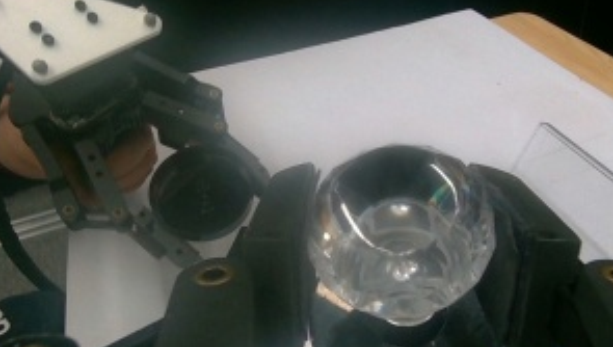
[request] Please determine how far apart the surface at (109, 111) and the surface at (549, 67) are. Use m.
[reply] 0.43 m
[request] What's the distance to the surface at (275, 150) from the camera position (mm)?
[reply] 400 mm
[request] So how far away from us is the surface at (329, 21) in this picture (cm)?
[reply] 113 cm
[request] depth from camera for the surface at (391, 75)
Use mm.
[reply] 476 mm
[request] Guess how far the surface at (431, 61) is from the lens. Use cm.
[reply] 49 cm
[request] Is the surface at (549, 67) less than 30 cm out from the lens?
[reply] no
